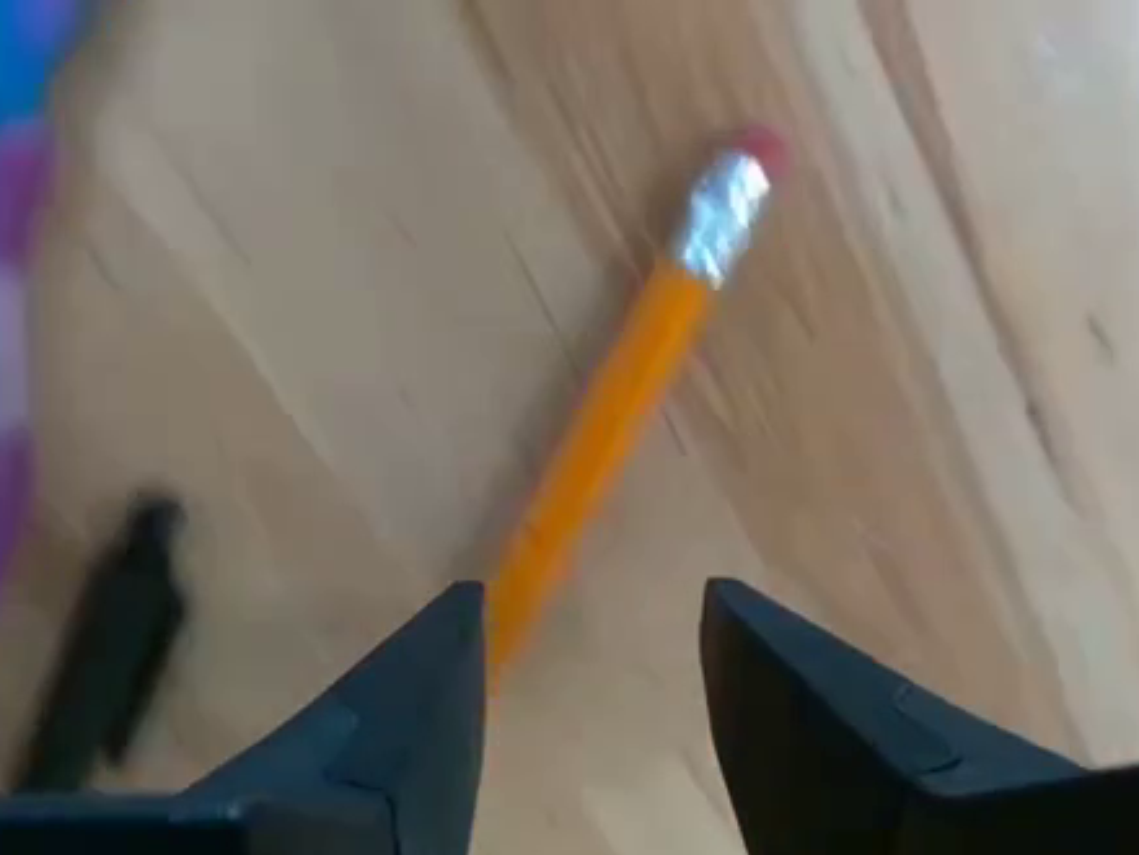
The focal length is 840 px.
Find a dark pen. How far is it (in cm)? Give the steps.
Position in the image: (97, 646)
Opposite edges: (65, 634), (162, 671)
Size in the image = sqrt((162 - 65)^2 + (671 - 634)^2) = 104 px
Physical size: about 1.4 cm
Distance from the camera = focal length * physical size / size in the image = 840 * 1.4 / 104 = 11.3 cm
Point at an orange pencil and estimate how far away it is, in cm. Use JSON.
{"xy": [617, 444], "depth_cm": 11.3}
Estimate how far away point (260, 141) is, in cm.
10.1
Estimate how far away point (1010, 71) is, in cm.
10.9
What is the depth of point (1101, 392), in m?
0.123
